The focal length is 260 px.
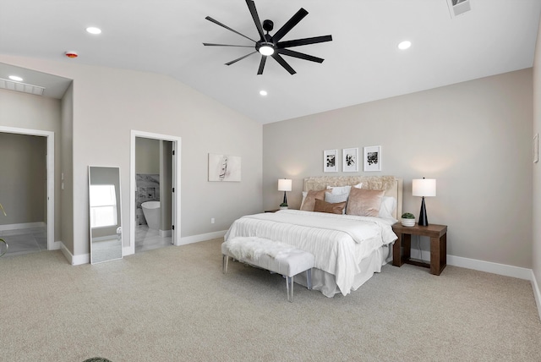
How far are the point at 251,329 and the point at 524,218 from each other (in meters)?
3.61

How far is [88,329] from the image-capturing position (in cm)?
218

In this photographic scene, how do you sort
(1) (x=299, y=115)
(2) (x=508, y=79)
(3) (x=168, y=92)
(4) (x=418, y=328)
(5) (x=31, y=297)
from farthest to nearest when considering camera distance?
(1) (x=299, y=115), (3) (x=168, y=92), (2) (x=508, y=79), (5) (x=31, y=297), (4) (x=418, y=328)

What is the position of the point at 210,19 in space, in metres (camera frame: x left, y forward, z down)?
(0.54, 2.39, -1.47)

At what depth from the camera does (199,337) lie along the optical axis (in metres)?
2.07

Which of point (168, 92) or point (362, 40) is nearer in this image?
point (362, 40)

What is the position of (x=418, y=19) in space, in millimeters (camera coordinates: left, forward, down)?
(-1552, 2752, -1693)

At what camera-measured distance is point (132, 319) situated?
2.34 m

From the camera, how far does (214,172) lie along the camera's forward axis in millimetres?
5527

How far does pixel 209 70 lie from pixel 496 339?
476 centimetres

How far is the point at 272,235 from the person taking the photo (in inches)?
133

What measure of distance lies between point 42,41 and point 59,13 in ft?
2.34

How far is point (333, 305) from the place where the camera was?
8.55 feet

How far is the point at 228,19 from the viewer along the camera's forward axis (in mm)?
3010

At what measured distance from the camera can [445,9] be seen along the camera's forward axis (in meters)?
2.61

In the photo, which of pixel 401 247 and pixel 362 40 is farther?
pixel 401 247

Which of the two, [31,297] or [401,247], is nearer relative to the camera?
[31,297]

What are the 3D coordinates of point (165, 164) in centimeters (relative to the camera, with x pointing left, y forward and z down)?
(230, 575, -36)

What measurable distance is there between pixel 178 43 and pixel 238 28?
3.08ft

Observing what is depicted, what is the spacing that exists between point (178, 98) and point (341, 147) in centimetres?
325

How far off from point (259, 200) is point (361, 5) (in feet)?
15.3

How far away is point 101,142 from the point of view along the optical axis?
410cm

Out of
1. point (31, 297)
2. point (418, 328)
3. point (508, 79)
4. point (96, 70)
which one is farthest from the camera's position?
point (96, 70)
